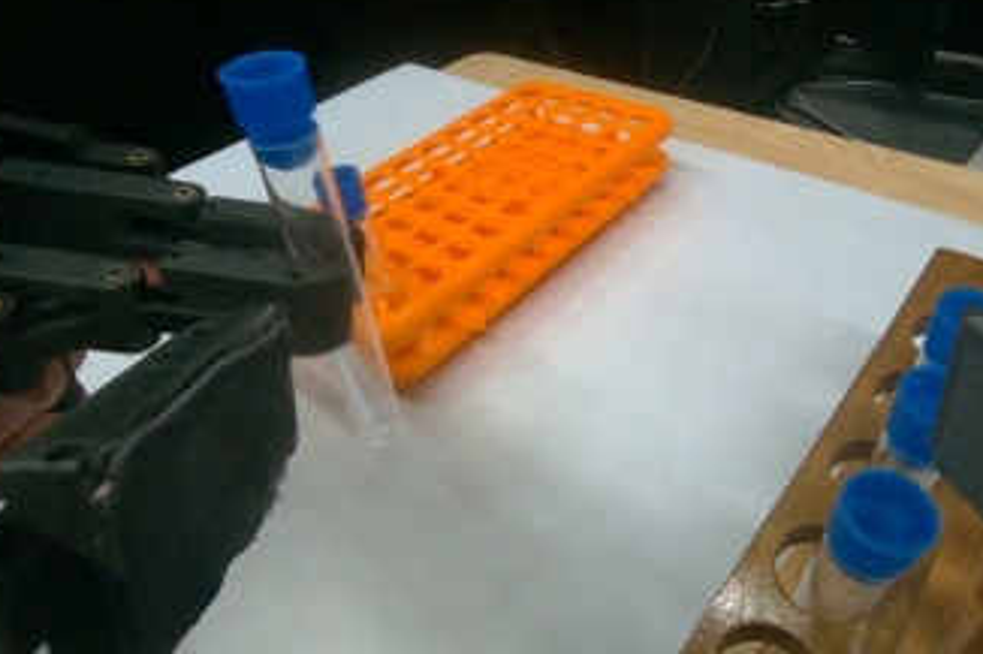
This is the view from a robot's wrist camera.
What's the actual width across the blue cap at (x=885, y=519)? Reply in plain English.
That'd be about 2.0 cm.
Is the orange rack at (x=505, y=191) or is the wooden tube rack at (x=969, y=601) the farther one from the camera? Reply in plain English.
It would be the orange rack.
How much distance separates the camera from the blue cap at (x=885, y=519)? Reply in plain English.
Roughly 11.7 cm from the viewpoint.
